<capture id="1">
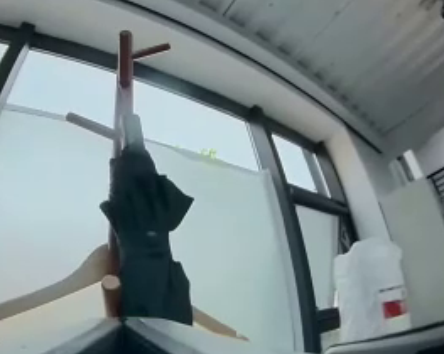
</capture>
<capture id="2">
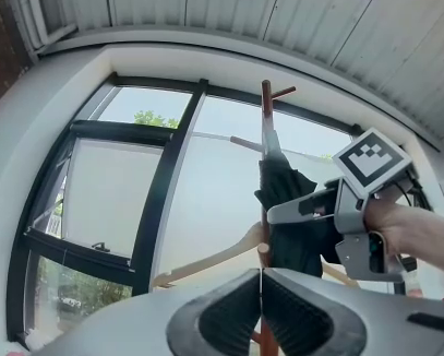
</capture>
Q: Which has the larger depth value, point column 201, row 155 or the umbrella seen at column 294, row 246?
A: point column 201, row 155
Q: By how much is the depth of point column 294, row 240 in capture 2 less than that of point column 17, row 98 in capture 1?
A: 0.71 m
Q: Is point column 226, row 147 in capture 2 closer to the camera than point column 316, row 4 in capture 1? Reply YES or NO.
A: YES
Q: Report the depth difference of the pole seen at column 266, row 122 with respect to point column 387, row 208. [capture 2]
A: approx. 0.31 m
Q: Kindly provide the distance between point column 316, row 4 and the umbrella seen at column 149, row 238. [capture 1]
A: approx. 2.05 m
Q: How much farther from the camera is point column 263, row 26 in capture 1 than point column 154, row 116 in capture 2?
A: 0.42 m
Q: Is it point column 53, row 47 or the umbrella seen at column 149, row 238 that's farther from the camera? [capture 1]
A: point column 53, row 47
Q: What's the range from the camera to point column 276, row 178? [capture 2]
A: approx. 0.25 m
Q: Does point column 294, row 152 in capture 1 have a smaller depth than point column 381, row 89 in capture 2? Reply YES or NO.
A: NO
